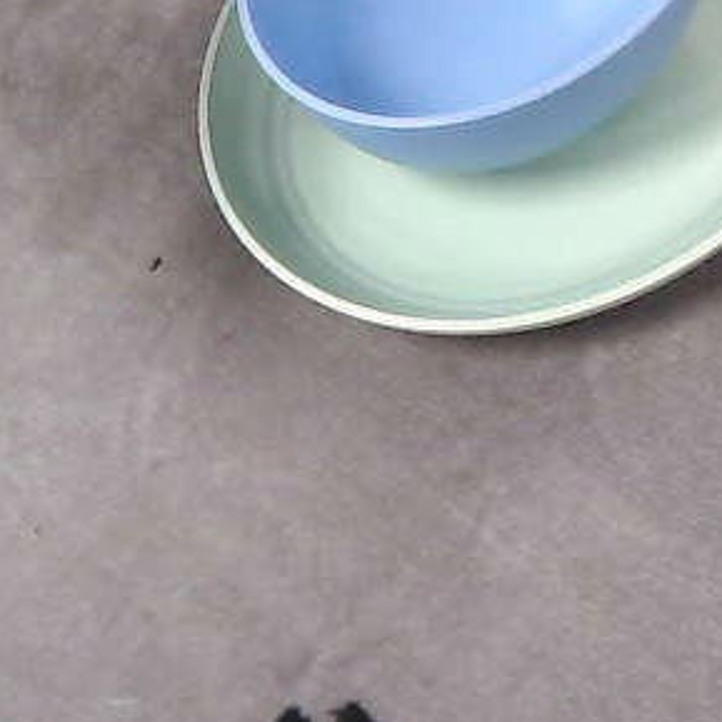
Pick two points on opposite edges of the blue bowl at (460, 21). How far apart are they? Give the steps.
Real size ≈ 11.9 cm
Edge pixels: (241, 23), (683, 23)
Size in pixels = 683 - 241 = 442 px
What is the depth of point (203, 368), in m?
0.358
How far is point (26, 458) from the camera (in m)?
0.368
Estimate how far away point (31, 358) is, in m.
0.383
